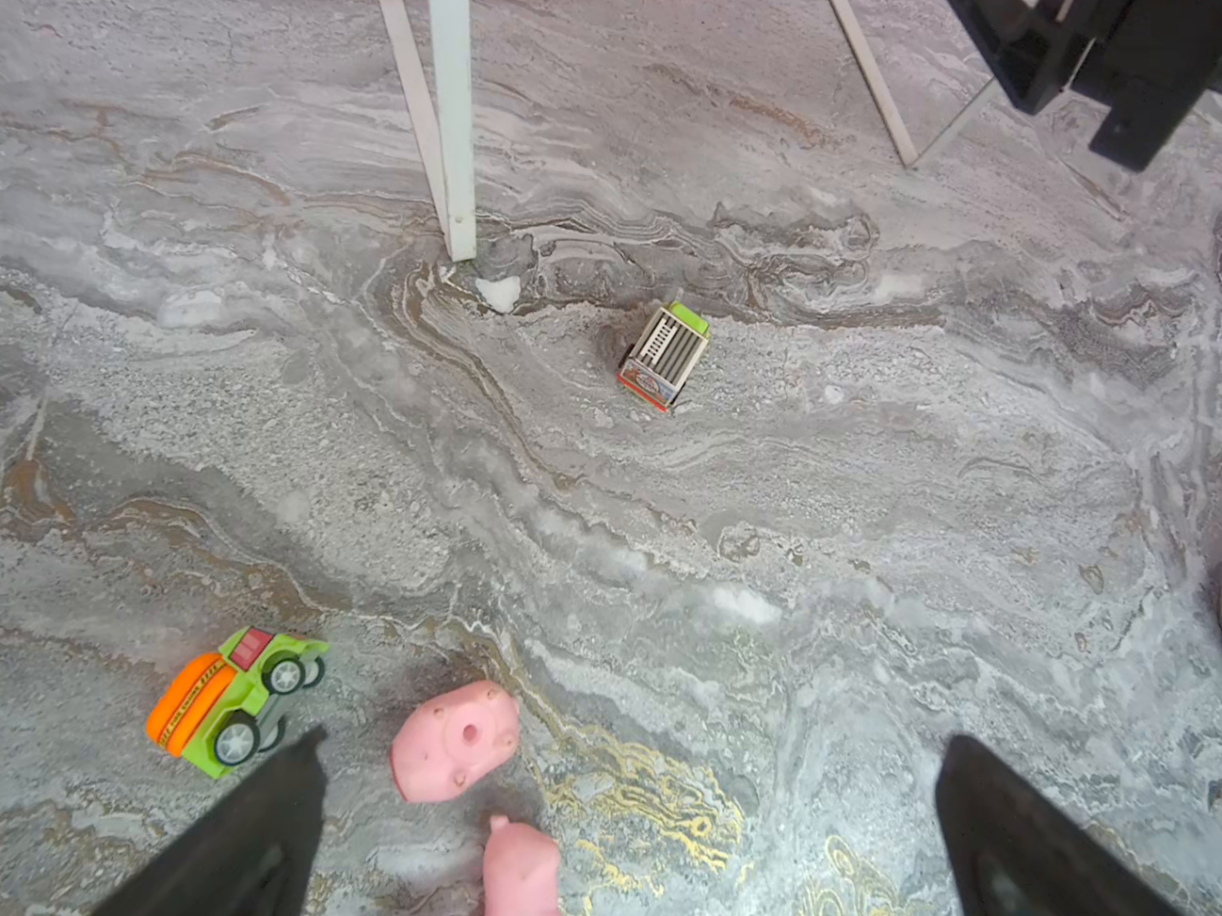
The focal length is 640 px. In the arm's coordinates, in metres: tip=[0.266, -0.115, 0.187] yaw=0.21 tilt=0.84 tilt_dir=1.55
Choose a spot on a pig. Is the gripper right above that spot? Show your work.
Pig: pixel (455, 741)
Where the gripper would land: (524, 696)
Error right in the image ≈ -0.026 m
Error up in the image ≈ -0.012 m
Image right, in the arm's axes = (cos(yaw), sin(yaw)) = (cos(0.21), sin(0.21)) = (0.978, 0.208)
Image up, in the arm's axes = (-sin(yaw), cos(yaw)) = (-0.208, 0.978)
Move = error right × image right + error up × image up = -0.026 × (0.978, 0.208) + (-0.012) × (-0.208, 0.978) = (-0.023, -0.017) m
Target = tip + move = (0.266, -0.115) + (-0.023, -0.017) = (0.243, -0.132) m
Length of the move = √((-0.023)² + (-0.017)²) = 0.029 m
Lined up (within 0.02 m)? 0.029 ≥ 0.02, so no
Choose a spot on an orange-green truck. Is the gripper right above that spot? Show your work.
Orange-green truck: pixel (231, 703)
Where the gripper would land: (524, 696)
Error right in the image ≈ -0.099 m
Error up in the image ≈ 0.001 m
Image right, in the arm's axes = (cos(yaw), sin(yaw)) = (cos(0.21), sin(0.21)) = (0.978, 0.208)
Image up, in the arm's axes = (-sin(yaw), cos(yaw)) = (-0.208, 0.978)
Move = error right × image right + error up × image up = -0.099 × (0.978, 0.208) + 0.001 × (-0.208, 0.978) = (-0.097, -0.020) m
Target = tip + move = (0.266, -0.115) + (-0.097, -0.020) = (0.169, -0.135) m
Length of the move = √((-0.097)² + (-0.020)²) = 0.099 m
Lined up (within 0.02 m)? 0.099 ≥ 0.02, so no
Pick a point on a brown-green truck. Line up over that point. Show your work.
Brown-green truck: pixel (663, 353)
Where the gripper would land: (524, 696)
Error right in the image ≈ 0.050 m
Error up in the image ≈ 0.130 m
Image right, in the arm's axes = (cos(yaw), sin(yaw)) = (cos(0.21), sin(0.21)) = (0.978, 0.208)
Image up, in the arm's axes = (-sin(yaw), cos(yaw)) = (-0.208, 0.978)
Move = error right × image right + error up × image up = 0.050 × (0.978, 0.208) + 0.130 × (-0.208, 0.978) = (0.022, 0.138) m
Target = tip + move = (0.266, -0.115) + (0.022, 0.138) = (0.288, 0.023) m
Length of the move = √(0.022² + 0.138²) = 0.140 m
Lined up already (within 0.02 m)? 0.140 ≥ 0.02, so no
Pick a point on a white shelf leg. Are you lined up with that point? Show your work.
White shelf leg: pixel (455, 100)
Where the gripper would land: (524, 696)
Error right in the image ≈ -0.041 m
Error up in the image ≈ 0.182 m
Image right, in the arm's axes = (cos(yaw), sin(yaw)) = (cos(0.21), sin(0.21)) = (0.978, 0.208)
Image up, in the arm's axes = (-sin(yaw), cos(yaw)) = (-0.208, 0.978)
Move = error right × image right + error up × image up = -0.041 × (0.978, 0.208) + 0.182 × (-0.208, 0.978) = (-0.078, 0.169) m
Target = tip + move = (0.266, -0.115) + (-0.078, 0.169) = (0.188, 0.054) m
Length of the move = √((-0.078)² + 0.169²) = 0.186 m
Lined up (within 0.02 m)? 0.186 ≥ 0.02, so no
